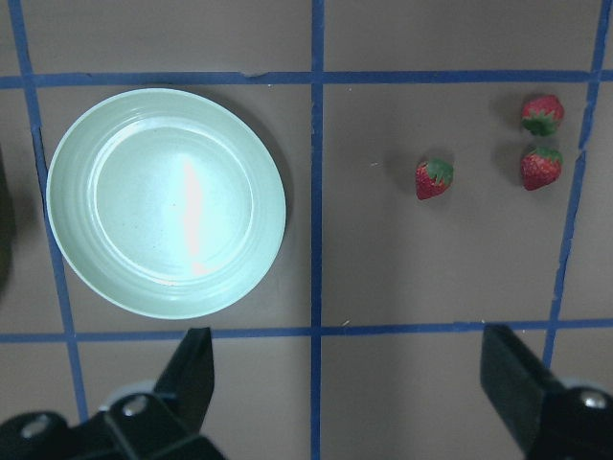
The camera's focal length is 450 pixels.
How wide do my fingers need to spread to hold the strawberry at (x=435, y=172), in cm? Best guess: 3.0 centimetres.
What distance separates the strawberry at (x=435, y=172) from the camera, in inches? Roughly 14.7 inches.
